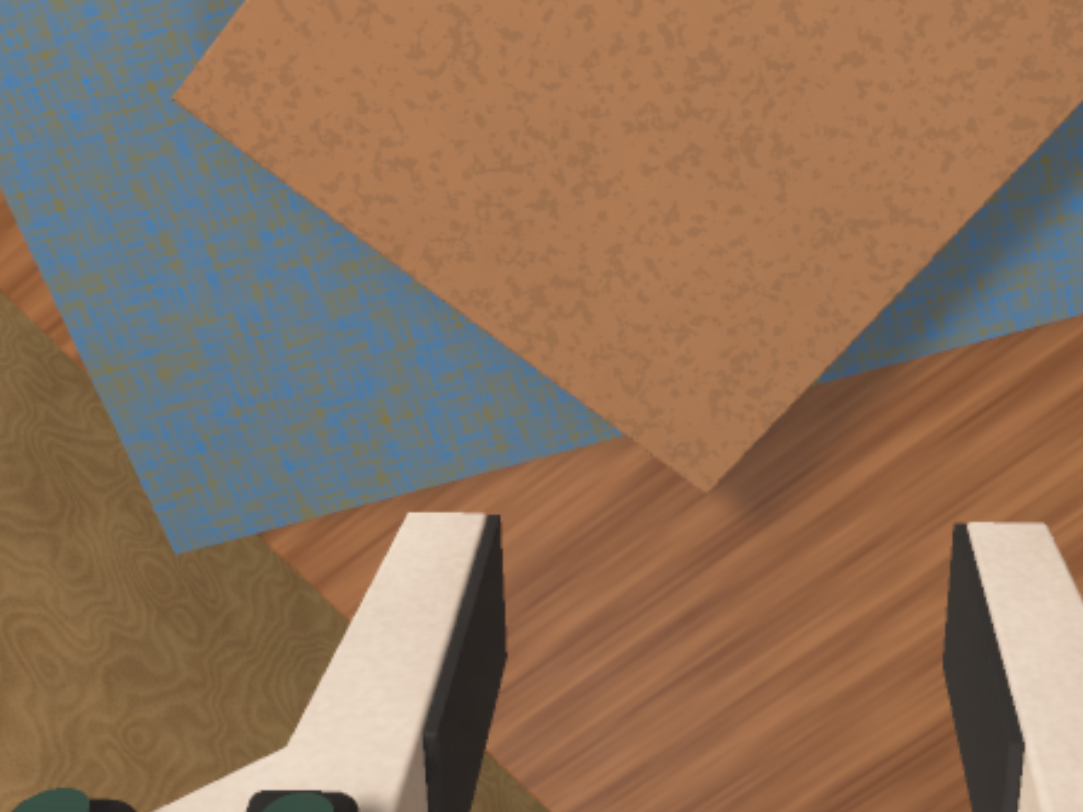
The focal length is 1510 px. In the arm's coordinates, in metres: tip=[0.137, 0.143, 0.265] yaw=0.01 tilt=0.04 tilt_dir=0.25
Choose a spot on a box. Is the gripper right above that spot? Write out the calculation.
Box: pixel (733, 8)
Spot straight below the gripper: (691, 18)
Gap right in the image ≈ 0.010 m
Gap up in the image ≈ 0.002 m
Image right, in the arm's axes = (cos(yaw), sin(yaw)) = (cos(0.01), sin(0.01)) = (1.000, 0.010)
Image up, in the arm's axes = (-sin(yaw), cos(yaw)) = (-0.010, 1.000)
Move = gap right × image right + gap up × image up = 0.010 × (1.000, 0.010) + 0.002 × (-0.010, 1.000) = (0.010, 0.002) m
Goal = tip + move = (0.137, 0.143) + (0.010, 0.002) = (0.147, 0.145) m
Length of the move = √(0.010² + 0.002²) = 0.010 m
Lined up (within 0.02 m)? 0.010 < 0.02, so yes
